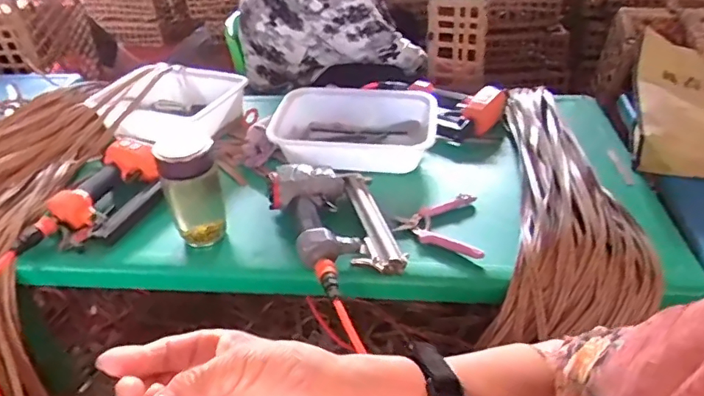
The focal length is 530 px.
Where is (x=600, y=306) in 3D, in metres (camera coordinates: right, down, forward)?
(0.315, 0.138, 0.676)

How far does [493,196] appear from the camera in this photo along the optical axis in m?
0.878

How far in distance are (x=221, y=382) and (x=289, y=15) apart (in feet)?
4.018

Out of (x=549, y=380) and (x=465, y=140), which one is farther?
(x=465, y=140)

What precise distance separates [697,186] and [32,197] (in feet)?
3.608

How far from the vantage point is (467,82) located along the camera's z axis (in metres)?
1.444

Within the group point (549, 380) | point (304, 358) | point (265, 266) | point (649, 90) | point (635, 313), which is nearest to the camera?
point (304, 358)

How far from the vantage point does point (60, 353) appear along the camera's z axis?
105.0 centimetres

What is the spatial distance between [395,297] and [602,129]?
0.638 m

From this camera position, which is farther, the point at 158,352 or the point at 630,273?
the point at 630,273

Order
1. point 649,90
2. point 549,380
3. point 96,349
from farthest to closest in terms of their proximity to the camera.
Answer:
point 96,349 → point 649,90 → point 549,380

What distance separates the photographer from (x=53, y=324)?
50.57 inches

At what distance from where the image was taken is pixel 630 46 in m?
1.195

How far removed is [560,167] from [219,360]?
0.742 m

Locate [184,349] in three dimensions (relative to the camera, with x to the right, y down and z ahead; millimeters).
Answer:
(-108, 98, 343)

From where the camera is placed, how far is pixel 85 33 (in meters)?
2.130

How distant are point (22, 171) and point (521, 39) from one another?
231.1 centimetres

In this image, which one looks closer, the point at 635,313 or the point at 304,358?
the point at 304,358

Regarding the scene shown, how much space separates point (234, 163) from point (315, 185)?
9.30 inches

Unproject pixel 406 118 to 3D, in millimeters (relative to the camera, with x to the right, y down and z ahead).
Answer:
(108, -159, 1062)

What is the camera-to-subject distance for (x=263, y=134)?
97.2 cm

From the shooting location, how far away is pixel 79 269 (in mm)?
771

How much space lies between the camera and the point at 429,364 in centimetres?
35.8
